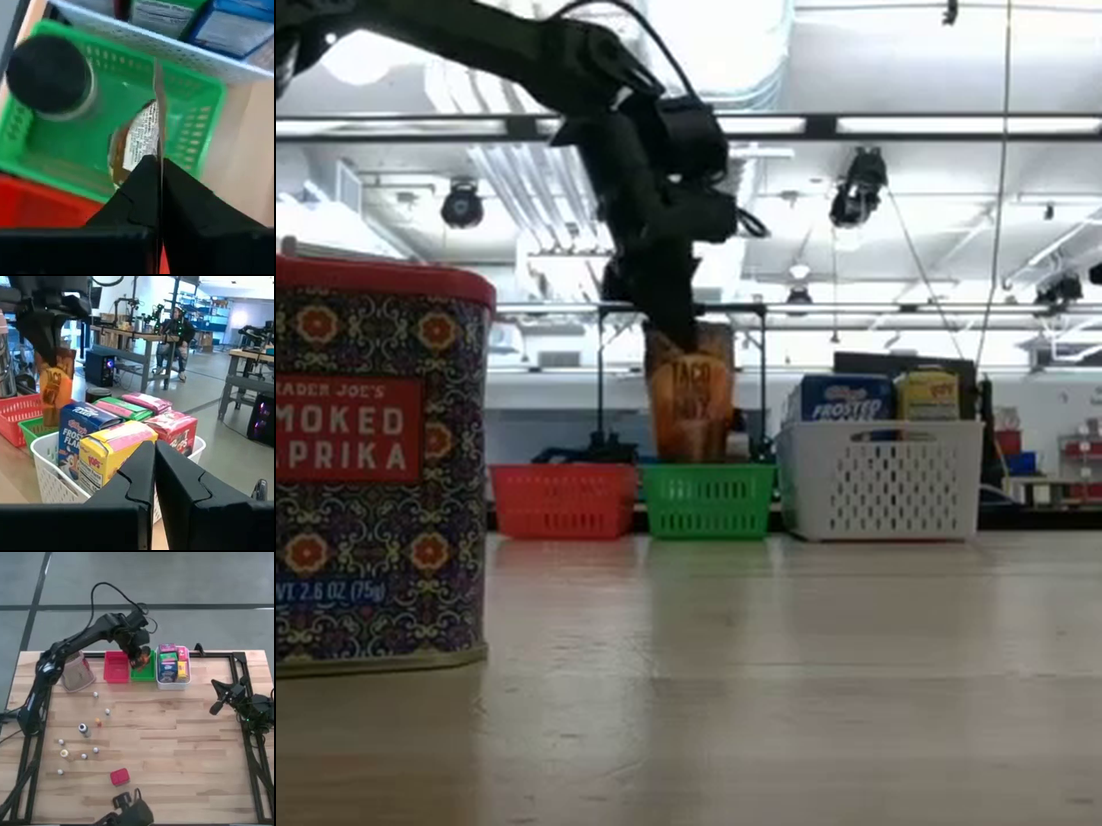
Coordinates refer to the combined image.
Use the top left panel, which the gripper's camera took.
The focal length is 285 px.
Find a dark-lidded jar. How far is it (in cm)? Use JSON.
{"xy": [51, 74], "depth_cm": 15.6}
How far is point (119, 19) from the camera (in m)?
0.20
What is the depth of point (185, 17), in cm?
17.1
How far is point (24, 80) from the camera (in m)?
0.15
